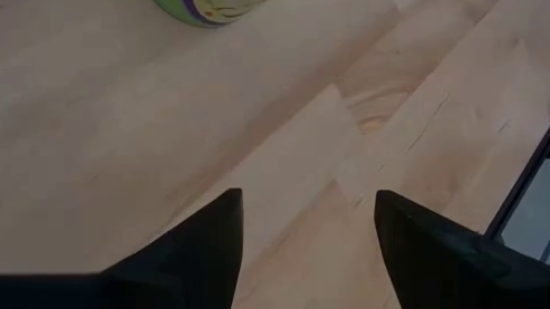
Q1. Can you see whether the point at x=202, y=248 or the point at x=23, y=271 is farther from the camera?
A: the point at x=202, y=248 B: the point at x=23, y=271
A1. B

Q2. camera to the point at x=186, y=52 distance pls
A: 0.169 m B: 0.087 m
A2. A

Q3. What's nearer the camera in this picture, the point at x=104, y=133 or the point at x=455, y=240?
A: the point at x=455, y=240 B: the point at x=104, y=133
A3. A

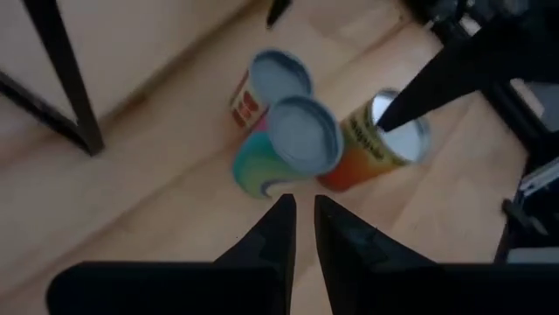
Q4. Can you see whether the point at x=348, y=45 or the point at x=188, y=40 is farther from the camera?
A: the point at x=348, y=45 B: the point at x=188, y=40
A4. A

Q5. camera to the point at x=157, y=17 distance pls
A: 0.229 m B: 0.125 m
A5. A

Q6. What's nearer the camera in this picture, the point at x=493, y=215 or the point at x=177, y=206?
A: the point at x=177, y=206 B: the point at x=493, y=215
A6. A

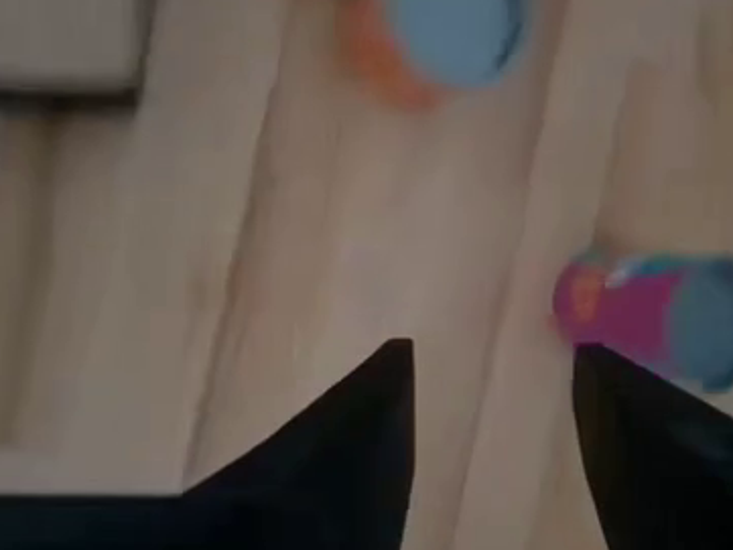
Q7. Can you see whether the point at x=57, y=516 or the point at x=409, y=199 is farther from the camera?
A: the point at x=409, y=199 B: the point at x=57, y=516
A7. A

Q8. camera to the point at x=33, y=417 distance pls
A: 0.267 m B: 0.453 m C: 0.769 m
A8. A

Q9. What's nearer the camera in this picture, the point at x=344, y=114 or the point at x=577, y=214?
A: the point at x=577, y=214 B: the point at x=344, y=114
A9. B

